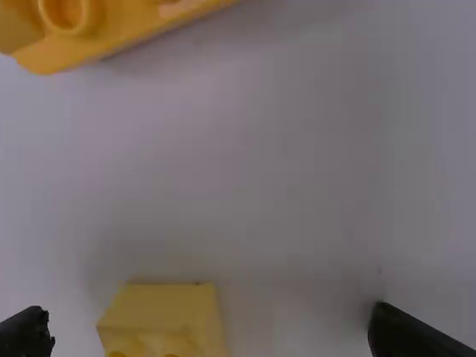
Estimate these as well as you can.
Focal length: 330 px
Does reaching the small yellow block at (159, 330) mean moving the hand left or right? left
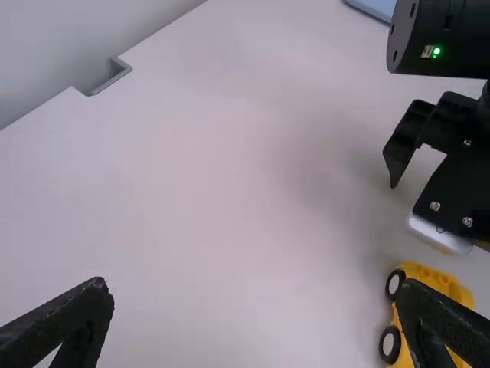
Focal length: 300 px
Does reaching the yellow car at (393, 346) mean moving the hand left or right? right
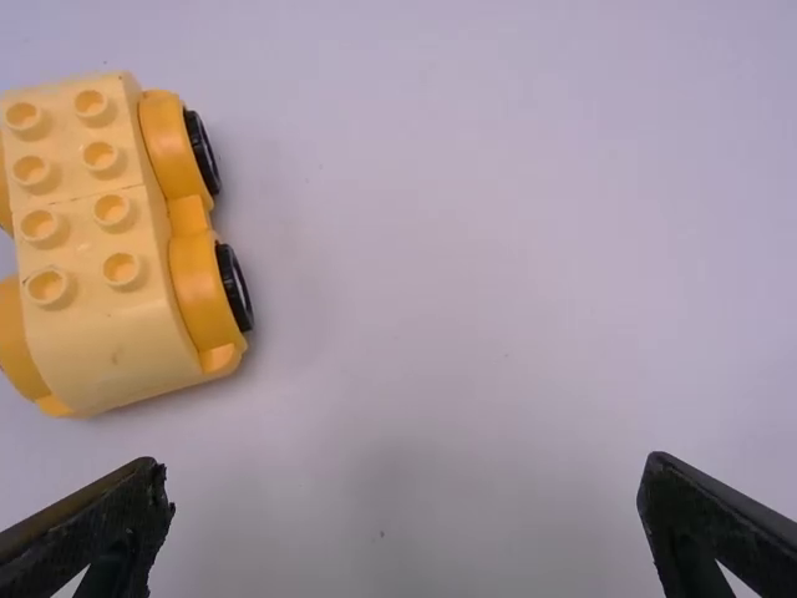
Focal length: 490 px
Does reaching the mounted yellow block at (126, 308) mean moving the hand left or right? left
